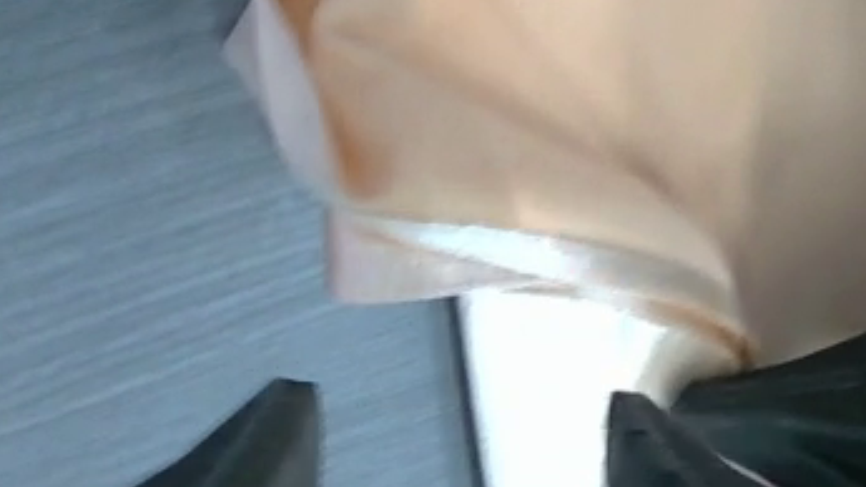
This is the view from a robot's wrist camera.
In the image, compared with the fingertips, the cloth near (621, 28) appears higher.
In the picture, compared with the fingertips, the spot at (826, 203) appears higher.
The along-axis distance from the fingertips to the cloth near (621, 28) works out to 0.11 meters.
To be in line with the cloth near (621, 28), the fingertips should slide 0.04 meters right.
